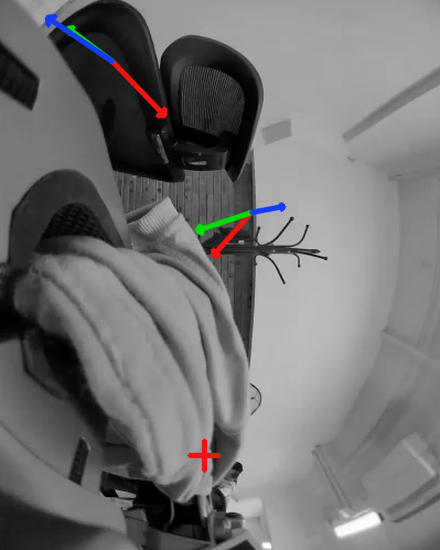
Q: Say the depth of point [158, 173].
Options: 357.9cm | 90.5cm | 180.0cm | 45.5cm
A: 45.5cm
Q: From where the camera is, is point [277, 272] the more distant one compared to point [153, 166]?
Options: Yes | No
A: Yes
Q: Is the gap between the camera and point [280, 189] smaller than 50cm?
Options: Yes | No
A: No
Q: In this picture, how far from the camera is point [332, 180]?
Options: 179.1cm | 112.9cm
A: 112.9cm
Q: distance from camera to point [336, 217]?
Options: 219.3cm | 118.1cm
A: 118.1cm
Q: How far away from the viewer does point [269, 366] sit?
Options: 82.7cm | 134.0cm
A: 134.0cm
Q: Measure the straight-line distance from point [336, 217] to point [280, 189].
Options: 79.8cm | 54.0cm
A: 54.0cm
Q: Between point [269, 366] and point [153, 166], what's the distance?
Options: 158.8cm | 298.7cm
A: 158.8cm
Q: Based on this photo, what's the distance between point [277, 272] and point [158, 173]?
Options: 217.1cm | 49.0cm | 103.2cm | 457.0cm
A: 103.2cm
